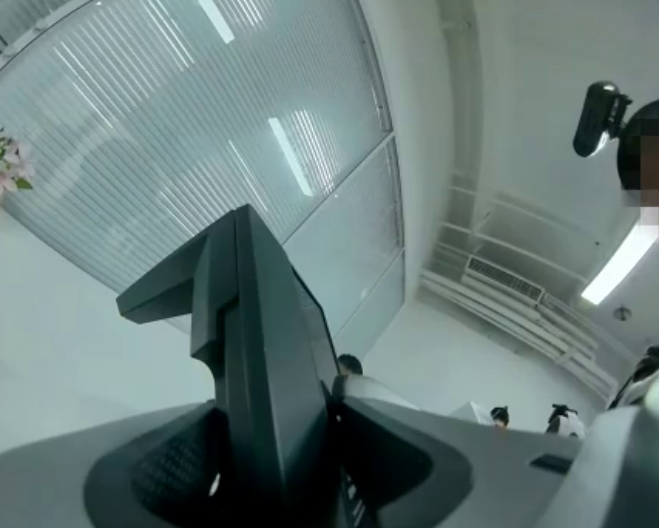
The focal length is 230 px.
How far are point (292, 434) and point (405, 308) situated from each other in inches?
119.57

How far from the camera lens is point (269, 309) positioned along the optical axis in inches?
3.97

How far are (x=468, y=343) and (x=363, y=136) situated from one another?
2518mm

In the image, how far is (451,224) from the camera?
2.792 m

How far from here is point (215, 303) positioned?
99mm

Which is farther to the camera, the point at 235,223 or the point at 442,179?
the point at 442,179

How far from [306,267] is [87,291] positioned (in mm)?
924

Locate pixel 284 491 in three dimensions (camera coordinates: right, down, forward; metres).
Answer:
(-0.011, 0.079, 0.058)

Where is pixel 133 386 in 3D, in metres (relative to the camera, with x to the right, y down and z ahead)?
(-0.442, 0.284, 0.371)

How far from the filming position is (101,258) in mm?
461

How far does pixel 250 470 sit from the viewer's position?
63mm

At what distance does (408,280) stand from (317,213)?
1.797 meters

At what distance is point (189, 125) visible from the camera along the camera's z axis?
0.539 m

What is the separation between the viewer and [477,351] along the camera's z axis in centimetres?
245.4

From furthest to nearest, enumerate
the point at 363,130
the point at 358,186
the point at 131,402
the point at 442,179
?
the point at 442,179
the point at 358,186
the point at 363,130
the point at 131,402

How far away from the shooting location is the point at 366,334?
90.36 inches

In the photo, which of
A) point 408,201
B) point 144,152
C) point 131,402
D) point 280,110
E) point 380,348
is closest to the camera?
point 131,402

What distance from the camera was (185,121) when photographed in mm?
527

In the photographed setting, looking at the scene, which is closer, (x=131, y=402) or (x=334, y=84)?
(x=131, y=402)

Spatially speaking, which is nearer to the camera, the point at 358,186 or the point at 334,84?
the point at 334,84

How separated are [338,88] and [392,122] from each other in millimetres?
473

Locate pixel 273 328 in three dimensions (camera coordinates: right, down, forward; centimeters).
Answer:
(-2.4, 2.8, 9.8)

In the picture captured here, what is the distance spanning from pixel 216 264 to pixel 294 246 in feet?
3.109
